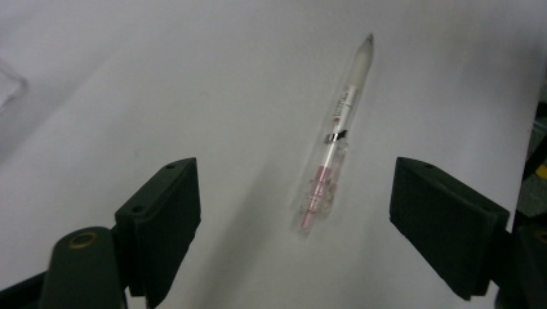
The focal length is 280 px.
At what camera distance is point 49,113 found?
0.532 feet

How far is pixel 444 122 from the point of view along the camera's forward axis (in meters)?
0.192

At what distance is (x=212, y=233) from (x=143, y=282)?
85 millimetres

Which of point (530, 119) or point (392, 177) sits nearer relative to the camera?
point (392, 177)

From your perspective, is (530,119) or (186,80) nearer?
(186,80)

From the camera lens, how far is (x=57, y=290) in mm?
48

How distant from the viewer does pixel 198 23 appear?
0.645 ft

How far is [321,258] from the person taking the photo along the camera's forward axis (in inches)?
6.00

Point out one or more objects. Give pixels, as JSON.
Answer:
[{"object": "clear pen", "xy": [336, 138]}]

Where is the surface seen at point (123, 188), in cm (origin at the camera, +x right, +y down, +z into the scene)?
(-8.2, 1.8, 15.3)

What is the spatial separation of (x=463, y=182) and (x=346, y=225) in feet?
0.281

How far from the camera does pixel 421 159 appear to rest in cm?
18.0

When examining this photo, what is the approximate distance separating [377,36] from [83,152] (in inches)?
8.42

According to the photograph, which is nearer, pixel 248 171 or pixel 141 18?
pixel 248 171

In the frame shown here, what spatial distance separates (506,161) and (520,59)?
0.315ft

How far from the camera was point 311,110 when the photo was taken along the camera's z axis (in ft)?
0.601

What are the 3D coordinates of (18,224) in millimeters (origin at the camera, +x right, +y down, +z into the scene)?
(-129, 35, 141)

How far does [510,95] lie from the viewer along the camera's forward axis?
20.8 centimetres
